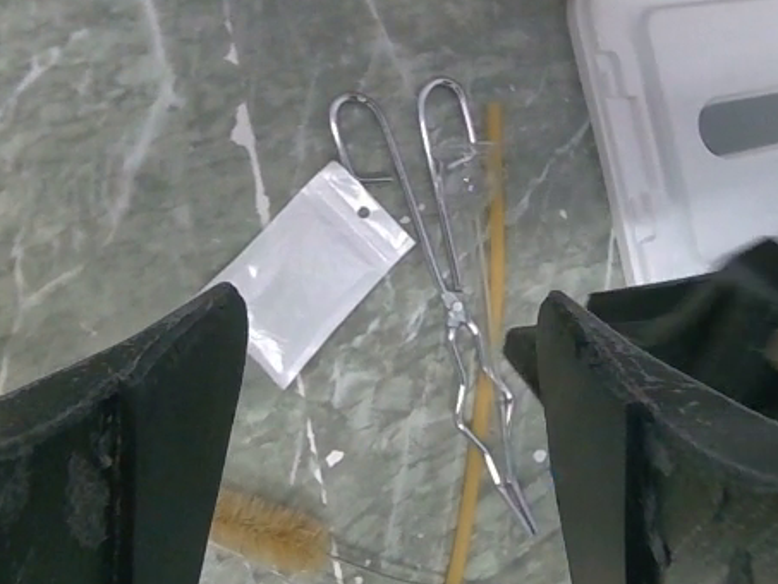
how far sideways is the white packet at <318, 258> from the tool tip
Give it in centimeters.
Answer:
Left by 4.5 cm.
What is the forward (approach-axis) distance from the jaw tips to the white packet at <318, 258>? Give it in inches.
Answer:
5.1 in.
